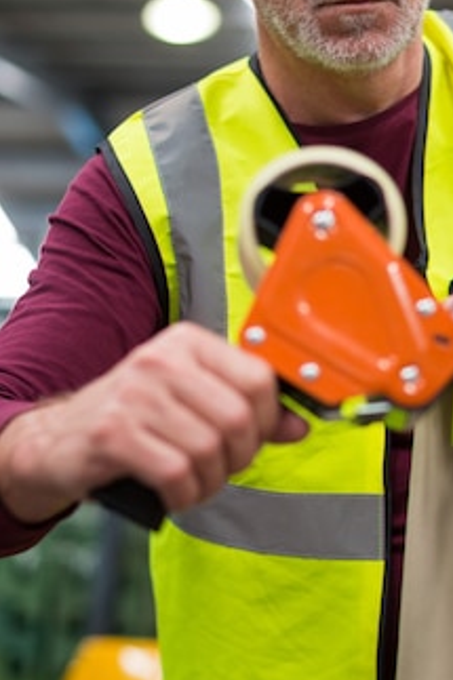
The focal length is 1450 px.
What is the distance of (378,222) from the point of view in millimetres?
1145

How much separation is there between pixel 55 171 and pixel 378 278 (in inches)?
325

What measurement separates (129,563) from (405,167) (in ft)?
11.8

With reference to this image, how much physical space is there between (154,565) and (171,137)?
18.3 inches

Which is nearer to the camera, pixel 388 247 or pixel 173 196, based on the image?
pixel 388 247

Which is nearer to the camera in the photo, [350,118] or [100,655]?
[350,118]

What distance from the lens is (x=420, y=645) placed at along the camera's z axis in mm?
1178

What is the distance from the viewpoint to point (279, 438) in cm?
103

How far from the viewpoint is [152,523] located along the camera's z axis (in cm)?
103

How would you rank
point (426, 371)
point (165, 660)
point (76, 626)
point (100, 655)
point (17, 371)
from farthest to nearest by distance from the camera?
point (76, 626), point (100, 655), point (165, 660), point (17, 371), point (426, 371)

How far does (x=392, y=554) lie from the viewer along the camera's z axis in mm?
1459

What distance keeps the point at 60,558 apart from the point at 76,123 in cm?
336

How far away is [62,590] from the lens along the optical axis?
5.21m

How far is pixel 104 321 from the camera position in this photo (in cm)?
146

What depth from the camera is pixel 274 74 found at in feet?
5.43

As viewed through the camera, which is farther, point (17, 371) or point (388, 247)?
point (17, 371)

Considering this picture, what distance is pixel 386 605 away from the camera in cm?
143

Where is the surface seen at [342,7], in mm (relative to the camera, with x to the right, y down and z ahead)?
(123, -352, 1527)

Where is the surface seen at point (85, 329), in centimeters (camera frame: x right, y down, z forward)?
(-14, -1, 144)

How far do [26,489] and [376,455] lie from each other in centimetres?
46

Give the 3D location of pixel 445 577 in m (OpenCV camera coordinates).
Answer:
(0.17, 0.18, 1.10)

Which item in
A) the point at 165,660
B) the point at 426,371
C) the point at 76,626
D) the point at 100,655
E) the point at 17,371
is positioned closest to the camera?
the point at 426,371

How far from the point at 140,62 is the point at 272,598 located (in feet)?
20.6
